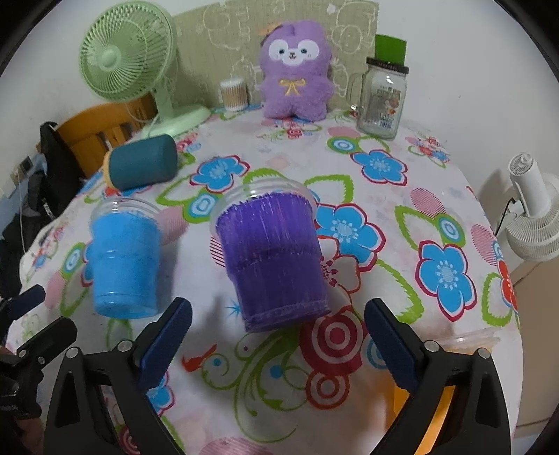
The depth of the spot at pixel x=210, y=126 is 369 mm.
Relative to the spot at pixel x=379, y=383, the spot at pixel x=173, y=295 is further back by 49 mm.
The spot at pixel x=345, y=199 and the spot at pixel x=379, y=383 sit about 178 mm from each other.
Relative to the camera, the spot at pixel x=345, y=199 sits at a depth of 218 mm.
